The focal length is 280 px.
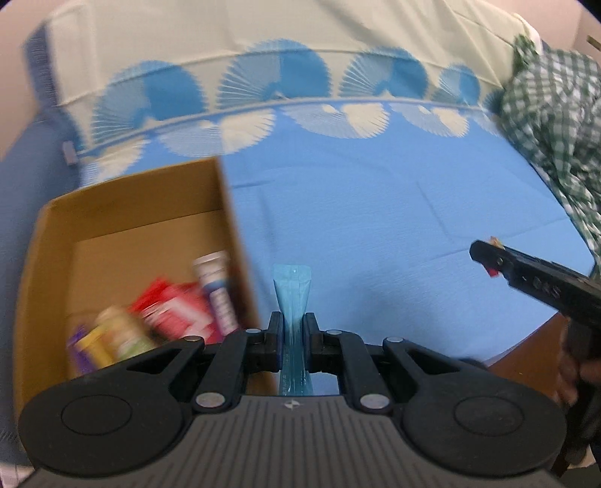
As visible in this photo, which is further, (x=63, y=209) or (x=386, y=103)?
(x=386, y=103)

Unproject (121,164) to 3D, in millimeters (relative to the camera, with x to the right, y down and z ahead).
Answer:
(-380, -193, 511)

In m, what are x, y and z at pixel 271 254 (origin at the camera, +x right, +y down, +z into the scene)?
(-0.034, 0.004, 0.408)

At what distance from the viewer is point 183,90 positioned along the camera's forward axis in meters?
0.50

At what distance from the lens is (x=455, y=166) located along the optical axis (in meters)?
0.55

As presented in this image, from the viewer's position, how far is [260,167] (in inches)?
20.08

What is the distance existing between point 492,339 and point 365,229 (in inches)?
10.86

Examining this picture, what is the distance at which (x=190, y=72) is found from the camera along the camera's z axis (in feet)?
1.55

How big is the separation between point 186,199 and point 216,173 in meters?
0.07

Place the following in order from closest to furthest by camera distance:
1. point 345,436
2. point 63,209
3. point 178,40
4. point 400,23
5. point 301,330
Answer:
point 345,436 → point 301,330 → point 63,209 → point 178,40 → point 400,23

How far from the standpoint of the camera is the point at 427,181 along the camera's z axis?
0.52m

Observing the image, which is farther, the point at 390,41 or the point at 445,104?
the point at 445,104

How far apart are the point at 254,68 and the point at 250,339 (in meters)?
0.60

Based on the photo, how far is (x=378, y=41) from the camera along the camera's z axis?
52.2 cm

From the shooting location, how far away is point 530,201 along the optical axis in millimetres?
516

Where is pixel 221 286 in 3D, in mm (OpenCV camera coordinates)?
(-83, 40, 311)

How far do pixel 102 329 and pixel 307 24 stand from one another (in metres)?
0.68

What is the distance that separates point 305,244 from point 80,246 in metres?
0.37

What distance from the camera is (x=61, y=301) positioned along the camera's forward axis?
29.4 cm

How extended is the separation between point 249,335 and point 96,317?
32.8 cm

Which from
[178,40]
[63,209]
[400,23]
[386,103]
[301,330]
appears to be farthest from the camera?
[386,103]

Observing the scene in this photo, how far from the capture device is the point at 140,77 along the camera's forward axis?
0.43 meters

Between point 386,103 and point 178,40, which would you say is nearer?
point 178,40
